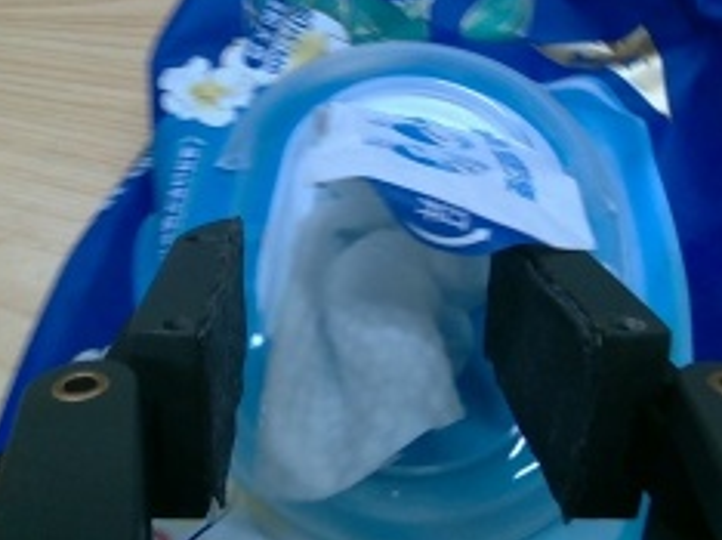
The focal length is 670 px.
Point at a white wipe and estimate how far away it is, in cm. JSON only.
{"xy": [371, 331], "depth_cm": 11.2}
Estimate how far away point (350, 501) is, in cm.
11.8
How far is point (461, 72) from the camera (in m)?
0.139
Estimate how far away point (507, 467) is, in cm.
11.7
